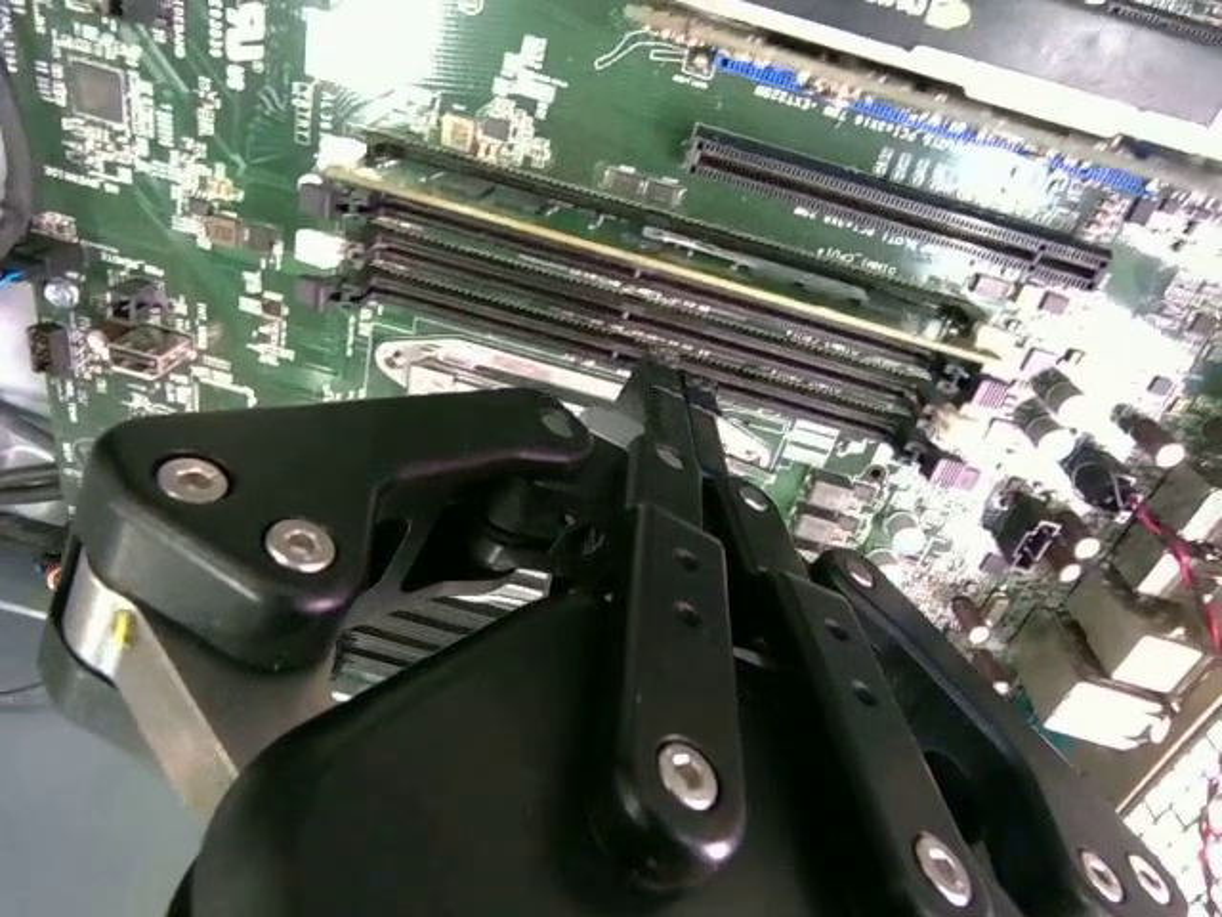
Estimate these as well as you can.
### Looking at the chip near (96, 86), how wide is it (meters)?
0.013

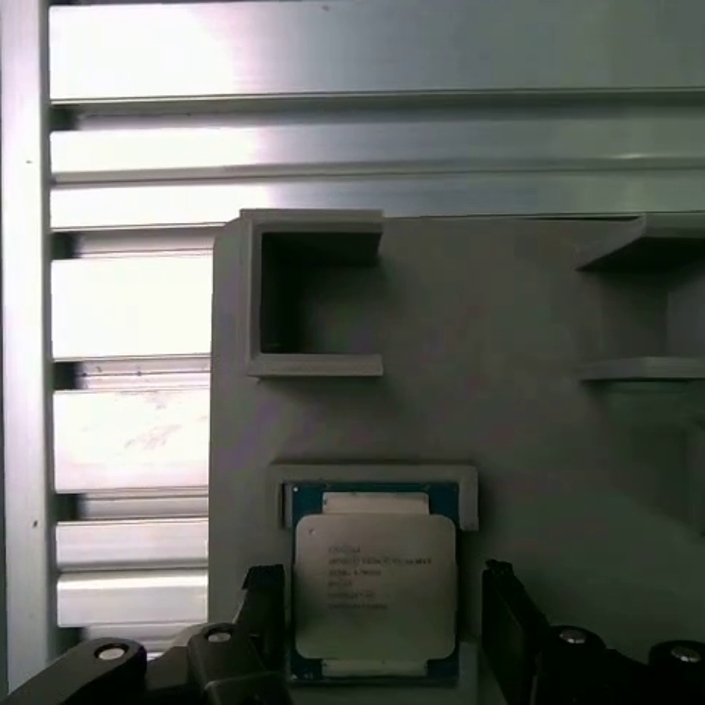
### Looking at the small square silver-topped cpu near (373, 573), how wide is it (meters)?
0.042

